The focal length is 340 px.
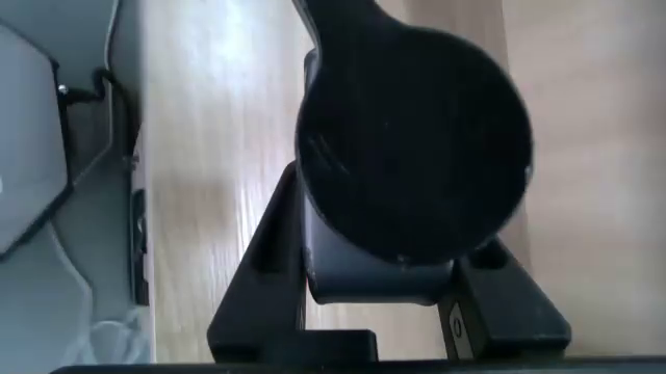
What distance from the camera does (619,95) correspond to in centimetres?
39.3

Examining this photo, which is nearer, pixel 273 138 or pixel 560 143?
pixel 273 138

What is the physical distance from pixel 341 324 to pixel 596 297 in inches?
12.85

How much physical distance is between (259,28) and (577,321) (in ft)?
1.633

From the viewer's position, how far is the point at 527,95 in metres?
0.476

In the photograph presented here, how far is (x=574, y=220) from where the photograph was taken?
0.426 m

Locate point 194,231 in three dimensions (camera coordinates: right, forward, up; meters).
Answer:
(-0.099, 0.244, -0.034)

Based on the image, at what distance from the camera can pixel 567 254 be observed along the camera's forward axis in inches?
17.01

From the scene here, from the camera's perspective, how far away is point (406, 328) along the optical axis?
35.1cm

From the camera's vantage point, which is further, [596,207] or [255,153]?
[596,207]

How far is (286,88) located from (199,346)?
0.706 feet

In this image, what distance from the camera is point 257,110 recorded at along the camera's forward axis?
0.913 feet

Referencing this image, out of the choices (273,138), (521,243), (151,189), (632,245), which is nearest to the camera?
(151,189)

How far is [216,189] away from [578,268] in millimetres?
442

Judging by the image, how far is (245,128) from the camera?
0.271m

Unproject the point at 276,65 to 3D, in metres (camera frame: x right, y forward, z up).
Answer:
(-0.048, 0.292, 0.102)

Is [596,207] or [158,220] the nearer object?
[158,220]

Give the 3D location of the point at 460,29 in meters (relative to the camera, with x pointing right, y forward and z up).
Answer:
(0.176, 0.461, 0.212)

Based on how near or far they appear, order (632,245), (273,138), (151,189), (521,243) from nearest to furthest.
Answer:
1. (151,189)
2. (273,138)
3. (632,245)
4. (521,243)

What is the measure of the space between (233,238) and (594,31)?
19.12 inches

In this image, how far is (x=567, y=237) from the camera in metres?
0.432

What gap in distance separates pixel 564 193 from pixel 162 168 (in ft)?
1.526

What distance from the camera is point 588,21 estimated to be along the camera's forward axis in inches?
16.52
